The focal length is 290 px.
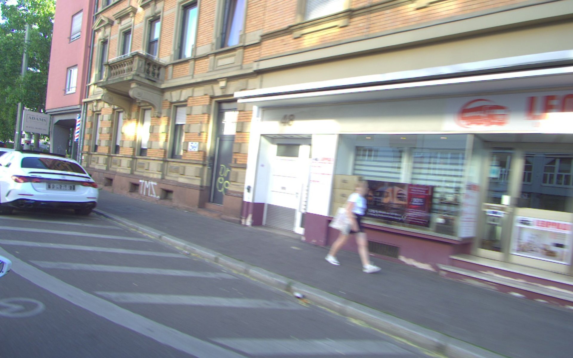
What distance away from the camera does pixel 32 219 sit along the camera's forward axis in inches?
264

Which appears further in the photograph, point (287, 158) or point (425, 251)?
point (287, 158)

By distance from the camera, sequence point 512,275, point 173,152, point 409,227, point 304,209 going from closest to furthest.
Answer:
point 512,275 < point 409,227 < point 304,209 < point 173,152

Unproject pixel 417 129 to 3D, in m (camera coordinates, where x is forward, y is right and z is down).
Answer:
(5.85, 2.57, -1.11)

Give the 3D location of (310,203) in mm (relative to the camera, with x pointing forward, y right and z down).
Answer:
(7251, 558, 379)

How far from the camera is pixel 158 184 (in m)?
11.3

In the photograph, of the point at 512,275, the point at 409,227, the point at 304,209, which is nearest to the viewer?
the point at 512,275

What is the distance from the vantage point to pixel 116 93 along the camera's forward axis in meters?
12.4

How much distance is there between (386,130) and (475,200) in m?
2.19

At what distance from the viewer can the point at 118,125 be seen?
14.4m

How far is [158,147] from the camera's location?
455 inches

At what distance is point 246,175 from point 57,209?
4664 mm

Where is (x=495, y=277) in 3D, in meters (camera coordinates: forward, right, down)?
(5.15, 3.63, 1.52)

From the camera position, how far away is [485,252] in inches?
229

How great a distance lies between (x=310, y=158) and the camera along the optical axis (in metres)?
7.97

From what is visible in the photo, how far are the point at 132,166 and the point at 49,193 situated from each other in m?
6.36

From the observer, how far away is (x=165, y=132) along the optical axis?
1132 centimetres

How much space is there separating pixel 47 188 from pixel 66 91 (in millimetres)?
14467

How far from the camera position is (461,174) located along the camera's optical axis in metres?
6.24

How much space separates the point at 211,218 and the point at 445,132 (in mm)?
6778

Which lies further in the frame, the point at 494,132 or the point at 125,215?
the point at 125,215

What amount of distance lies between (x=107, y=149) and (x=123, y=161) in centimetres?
186

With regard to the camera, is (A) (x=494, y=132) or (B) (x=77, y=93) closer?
(A) (x=494, y=132)
